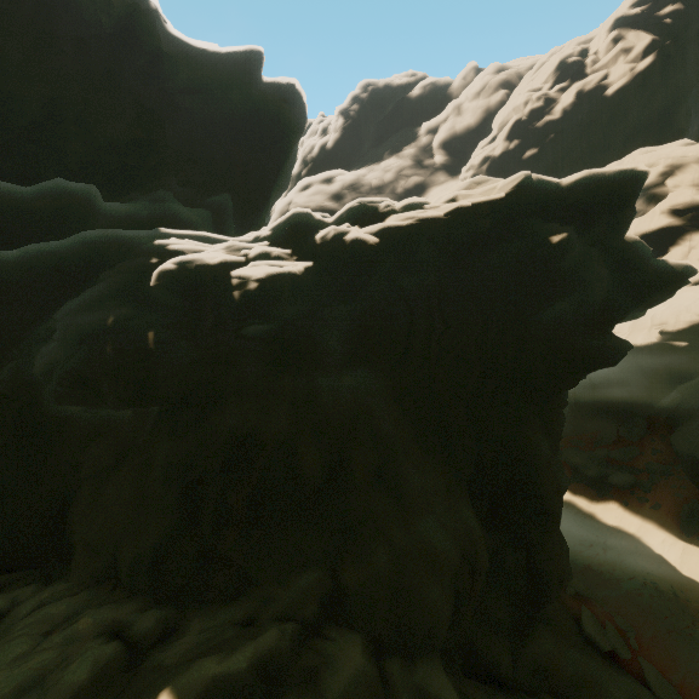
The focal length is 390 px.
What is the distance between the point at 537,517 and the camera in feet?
42.2

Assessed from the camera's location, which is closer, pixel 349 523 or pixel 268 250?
pixel 349 523

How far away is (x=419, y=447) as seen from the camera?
1237cm

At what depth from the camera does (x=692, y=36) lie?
4391cm

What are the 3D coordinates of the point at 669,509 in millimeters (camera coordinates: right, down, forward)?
(18249, 9075, 22315)

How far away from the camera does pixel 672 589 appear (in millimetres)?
18569

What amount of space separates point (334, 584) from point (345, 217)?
12.1m

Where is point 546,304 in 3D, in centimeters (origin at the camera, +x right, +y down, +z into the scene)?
(651, -150, 1270)

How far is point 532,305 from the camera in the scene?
503 inches

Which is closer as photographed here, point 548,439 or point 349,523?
point 349,523

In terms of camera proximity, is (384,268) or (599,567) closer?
(384,268)

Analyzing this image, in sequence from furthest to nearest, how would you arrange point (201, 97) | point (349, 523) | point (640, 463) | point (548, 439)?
point (201, 97)
point (640, 463)
point (548, 439)
point (349, 523)

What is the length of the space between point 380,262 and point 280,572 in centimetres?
923

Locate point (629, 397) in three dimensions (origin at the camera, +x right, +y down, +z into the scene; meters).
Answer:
(19.85, 3.38, 27.50)

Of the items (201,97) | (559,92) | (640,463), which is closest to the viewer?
(640,463)

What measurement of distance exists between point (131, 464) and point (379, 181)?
258 feet

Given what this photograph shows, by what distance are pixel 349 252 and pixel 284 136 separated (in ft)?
116

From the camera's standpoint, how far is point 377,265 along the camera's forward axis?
1287cm

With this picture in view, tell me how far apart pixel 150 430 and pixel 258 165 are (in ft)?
122

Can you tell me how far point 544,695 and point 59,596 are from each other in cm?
1328

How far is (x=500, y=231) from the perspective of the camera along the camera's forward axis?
532 inches

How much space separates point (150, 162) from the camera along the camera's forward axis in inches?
1274

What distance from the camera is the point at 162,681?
258 inches
